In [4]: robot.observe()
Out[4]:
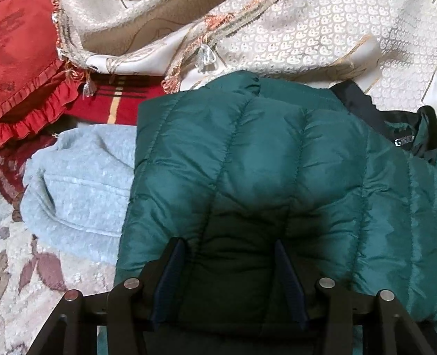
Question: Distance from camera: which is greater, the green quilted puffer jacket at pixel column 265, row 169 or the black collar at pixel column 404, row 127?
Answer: The black collar

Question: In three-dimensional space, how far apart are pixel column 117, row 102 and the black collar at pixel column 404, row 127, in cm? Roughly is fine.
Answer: ~36 centimetres

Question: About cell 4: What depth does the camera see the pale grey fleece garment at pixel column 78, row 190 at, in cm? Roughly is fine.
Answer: ~17 centimetres

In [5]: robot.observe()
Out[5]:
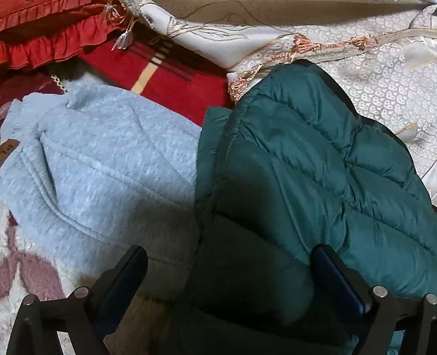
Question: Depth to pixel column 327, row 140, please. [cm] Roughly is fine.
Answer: ~12 centimetres

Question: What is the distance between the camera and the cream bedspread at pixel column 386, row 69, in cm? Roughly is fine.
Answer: ~18 centimetres

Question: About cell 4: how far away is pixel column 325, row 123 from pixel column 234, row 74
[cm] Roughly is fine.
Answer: ~10 centimetres

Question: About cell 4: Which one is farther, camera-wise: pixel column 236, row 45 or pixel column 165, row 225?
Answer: Pixel column 236, row 45

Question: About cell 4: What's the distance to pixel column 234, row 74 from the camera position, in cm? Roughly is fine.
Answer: ~19 centimetres

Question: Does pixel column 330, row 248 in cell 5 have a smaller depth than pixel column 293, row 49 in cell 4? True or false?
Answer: True

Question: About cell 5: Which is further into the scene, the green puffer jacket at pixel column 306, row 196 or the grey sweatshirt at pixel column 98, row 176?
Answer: The grey sweatshirt

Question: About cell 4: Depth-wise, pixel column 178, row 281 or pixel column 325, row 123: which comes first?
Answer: Pixel column 178, row 281

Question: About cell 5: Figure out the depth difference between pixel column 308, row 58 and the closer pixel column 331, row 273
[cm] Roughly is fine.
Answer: ~11 centimetres

